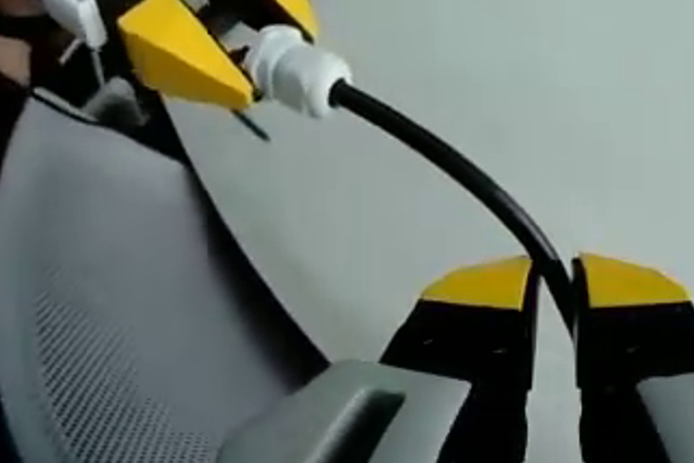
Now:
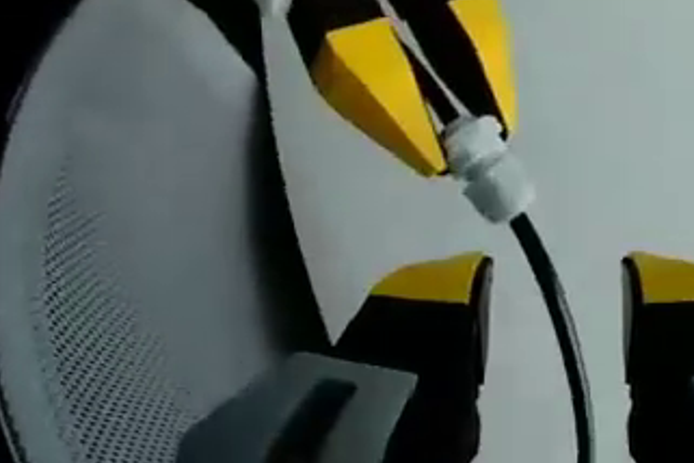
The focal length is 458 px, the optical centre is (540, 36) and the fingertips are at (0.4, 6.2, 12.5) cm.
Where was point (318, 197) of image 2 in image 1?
[283, 242]
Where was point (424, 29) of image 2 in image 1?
out of view
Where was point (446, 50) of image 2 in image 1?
out of view
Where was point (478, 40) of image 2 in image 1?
out of view
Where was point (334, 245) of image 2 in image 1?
[313, 276]
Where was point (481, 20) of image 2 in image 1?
out of view
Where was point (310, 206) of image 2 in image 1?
[276, 253]
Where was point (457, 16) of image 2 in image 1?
out of view
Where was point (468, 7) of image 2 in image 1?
out of view
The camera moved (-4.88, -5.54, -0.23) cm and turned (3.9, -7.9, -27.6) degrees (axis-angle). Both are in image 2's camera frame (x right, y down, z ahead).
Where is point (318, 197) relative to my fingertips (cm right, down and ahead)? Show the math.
Match in image 1: (283, 242)
Lens distortion: too large to triangulate
Depth: about 28.0 cm
Right of the camera: about -15.5 cm
Down from the camera: about 11.3 cm
Offset = (right, down, depth) - fingertips = (-15.5, 11.3, 28.0) - (0.4, 6.2, 12.5) = (-15.9, 5.1, 15.5) cm
Would the fingertips close on that exact spot? no
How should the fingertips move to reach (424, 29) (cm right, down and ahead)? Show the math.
Match in image 1: out of view, so can't triangulate
Depth: about 15.1 cm
Right of the camera = (x - centre x) * depth / focal length = (424 - 540) * 15.1 / 458 = -3.8 cm
Down from the camera = (y - centre y) * depth / focal length = (29 - 36) * 15.1 / 458 = -0.2 cm
Offset = (right, down, depth) - fingertips = (-3.8, -0.2, 15.1) - (0.4, 6.2, 12.5) = (-4.2, -6.4, 2.6) cm
Would the fingertips close on that exact spot? no
